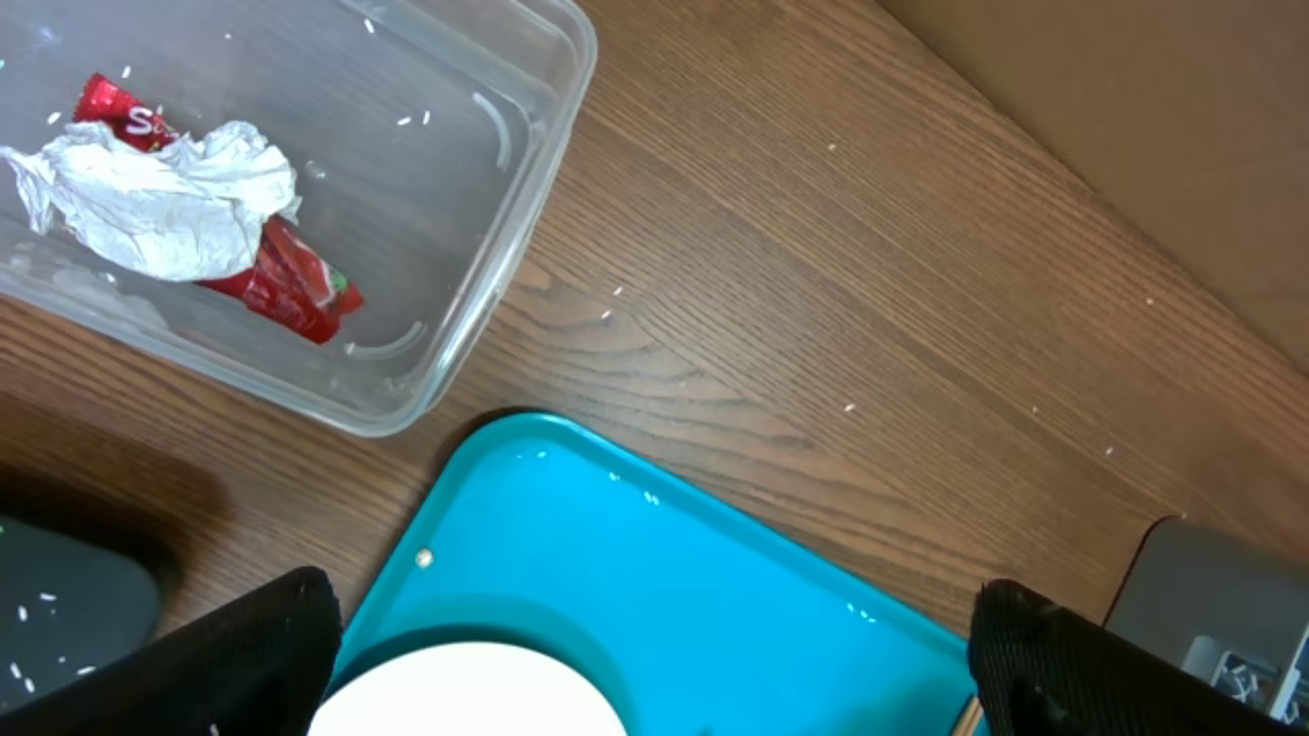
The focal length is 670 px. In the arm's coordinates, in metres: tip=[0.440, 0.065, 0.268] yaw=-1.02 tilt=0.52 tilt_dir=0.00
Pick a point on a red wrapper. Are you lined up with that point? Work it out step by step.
Red wrapper: pixel (293, 289)
Going straight down, the gripper lands at: (509, 424)
Error right in the picture ≈ -0.097 m
Error up in the picture ≈ 0.065 m
Picture right, in the arm's axes = (cos(yaw), sin(yaw)) = (cos(-1.02), sin(-1.02)) = (0.523, -0.852)
Picture up, in the arm's axes = (-sin(yaw), cos(yaw)) = (0.852, 0.523)
Move = error right · picture right + error up · picture up = -0.097 · (0.523, -0.852) + 0.065 · (0.852, 0.523) = (0.005, 0.117) m
New position = tip + move = (0.440, 0.065) + (0.005, 0.117) = (0.445, 0.182) m
Length of the move = √(0.005² + 0.117²) = 0.117 m
Lined up (within 0.02 m)? 0.117 ≥ 0.02, so no
